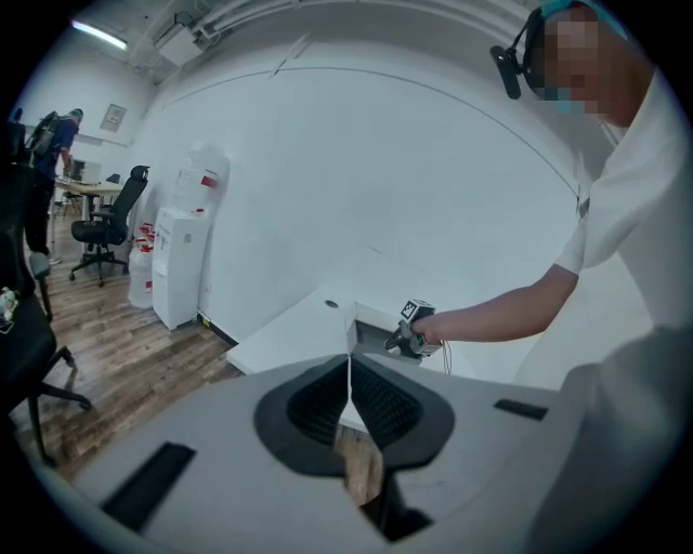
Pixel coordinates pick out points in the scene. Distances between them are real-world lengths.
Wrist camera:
The distance separating the spot at [246, 253] and the spot at [471, 168] is roughly 51.5in.
Taking depth into account, the spot at [408, 234] and the spot at [317, 193] are 19.3in apart.
Along the viewing axis, the spot at [255, 242] lies beyond the spot at [379, 147] by 6.9in.
Out of the spot at [420, 185] and the spot at [246, 253], the one further from the camera is the spot at [246, 253].
The z-distance from the camera to the spot at [471, 168] is 24.1in.
